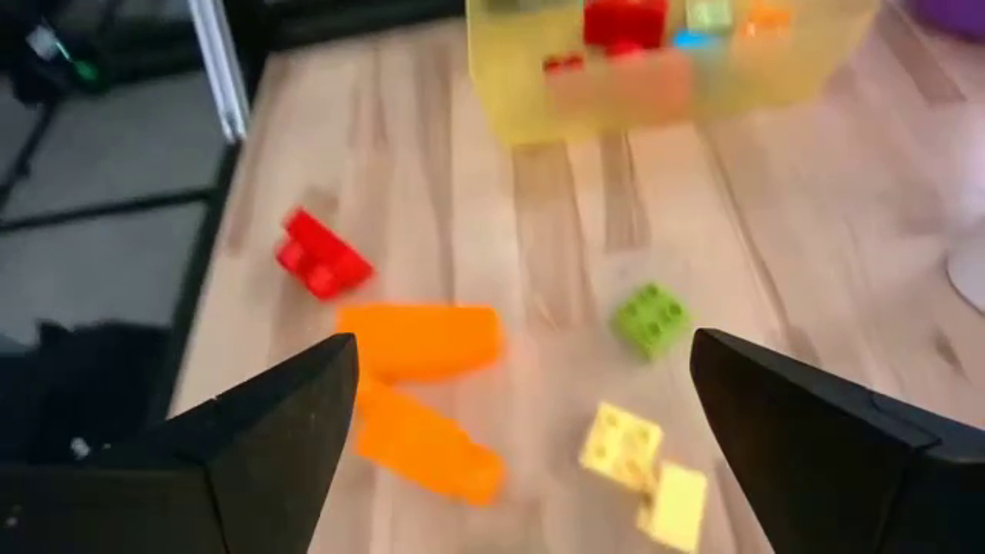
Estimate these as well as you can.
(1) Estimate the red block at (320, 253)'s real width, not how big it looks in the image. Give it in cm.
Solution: Approximately 3.8 cm.
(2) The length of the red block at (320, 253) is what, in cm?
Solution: Probably 6.3 cm.
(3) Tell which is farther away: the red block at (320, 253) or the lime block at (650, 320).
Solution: Probably the red block.
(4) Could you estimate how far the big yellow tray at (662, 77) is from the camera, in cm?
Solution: 32.5 cm or so.
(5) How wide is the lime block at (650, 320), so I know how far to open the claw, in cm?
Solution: Roughly 3.4 cm.
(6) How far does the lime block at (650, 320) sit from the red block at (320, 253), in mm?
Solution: Around 207 mm, point to point.
